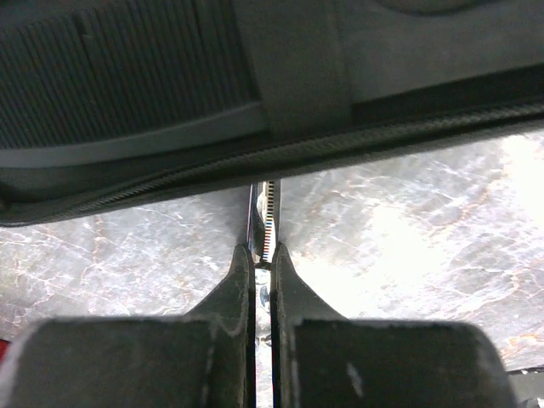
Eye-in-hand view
Which sits closer to the camera, point [75, 299] or point [339, 55], in this frame?
Options: point [339, 55] | point [75, 299]
point [339, 55]
is point [176, 218] closer than 6 cm to the camera
Options: Yes | No
No
how far is it point [320, 232] to point [504, 59]
Options: 8.9 cm | 3.7 cm | 5.7 cm
8.9 cm
